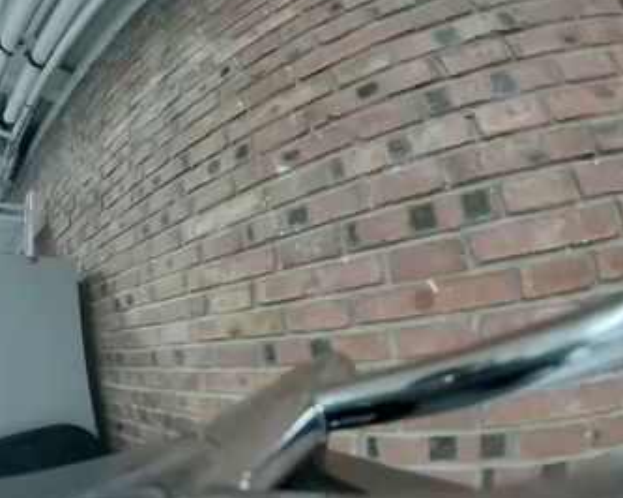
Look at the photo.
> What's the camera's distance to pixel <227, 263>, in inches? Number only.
22.2
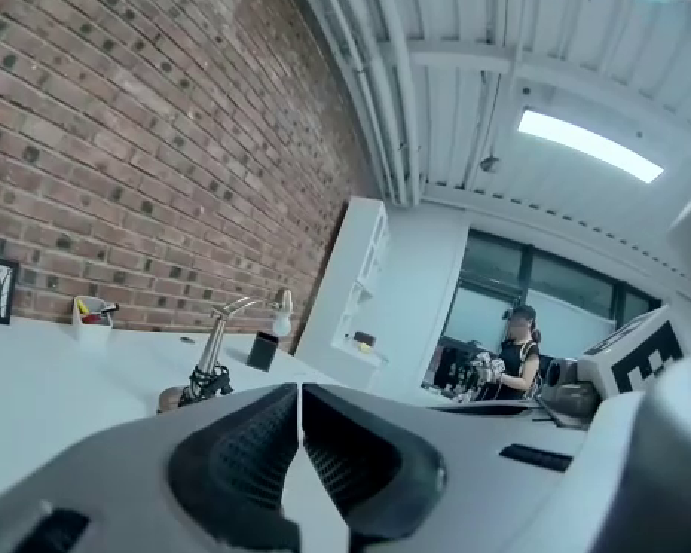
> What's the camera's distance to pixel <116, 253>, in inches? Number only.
17.3
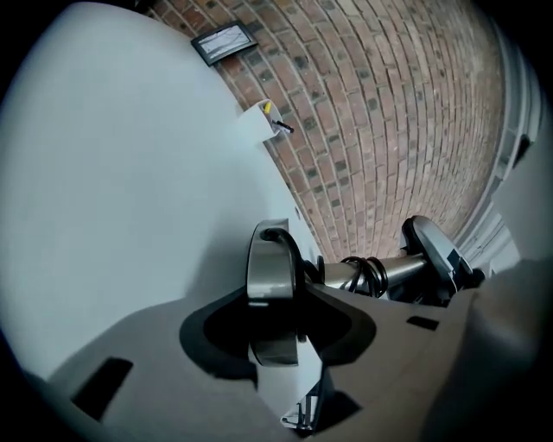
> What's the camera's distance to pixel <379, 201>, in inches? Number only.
22.3
